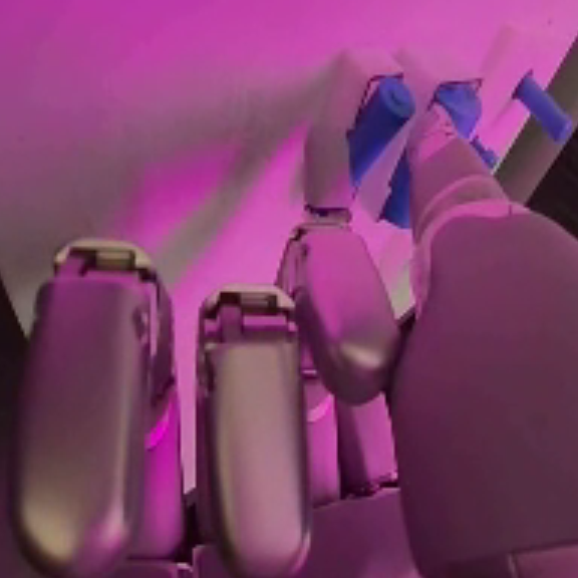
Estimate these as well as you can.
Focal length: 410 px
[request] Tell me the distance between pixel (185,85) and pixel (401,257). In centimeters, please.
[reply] 23.7
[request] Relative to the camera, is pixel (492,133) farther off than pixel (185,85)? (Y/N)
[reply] Y.
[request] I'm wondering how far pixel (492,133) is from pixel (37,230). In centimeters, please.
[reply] 27.2
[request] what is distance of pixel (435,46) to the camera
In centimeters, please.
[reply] 15.3
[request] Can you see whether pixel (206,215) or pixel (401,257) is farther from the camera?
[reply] pixel (401,257)
